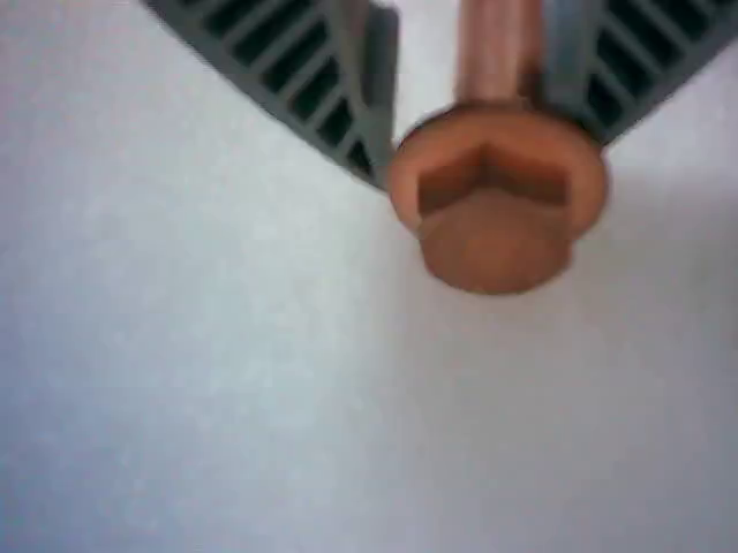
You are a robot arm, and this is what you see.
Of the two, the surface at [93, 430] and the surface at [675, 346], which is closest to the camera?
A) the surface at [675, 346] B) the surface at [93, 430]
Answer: A
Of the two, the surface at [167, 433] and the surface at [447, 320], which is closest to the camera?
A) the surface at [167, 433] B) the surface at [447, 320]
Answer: B
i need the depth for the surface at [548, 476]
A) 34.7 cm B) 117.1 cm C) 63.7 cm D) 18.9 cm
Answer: D
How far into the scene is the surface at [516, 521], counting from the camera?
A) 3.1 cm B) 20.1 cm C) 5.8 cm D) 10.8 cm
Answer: B
